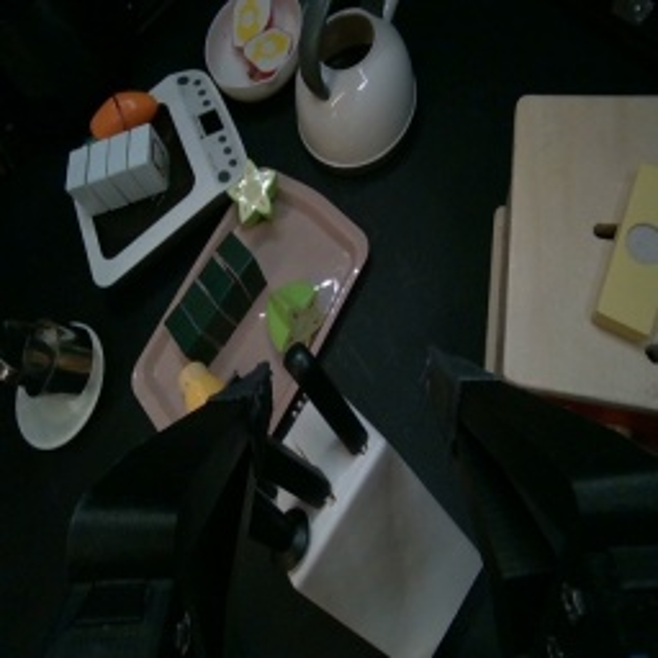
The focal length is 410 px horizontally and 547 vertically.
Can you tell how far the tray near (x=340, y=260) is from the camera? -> 37.9 cm
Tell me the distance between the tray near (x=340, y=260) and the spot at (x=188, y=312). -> 14.1 cm
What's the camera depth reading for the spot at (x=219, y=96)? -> 44.6 cm
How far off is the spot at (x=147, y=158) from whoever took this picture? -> 38.5 cm
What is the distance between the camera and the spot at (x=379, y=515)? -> 20.9 cm
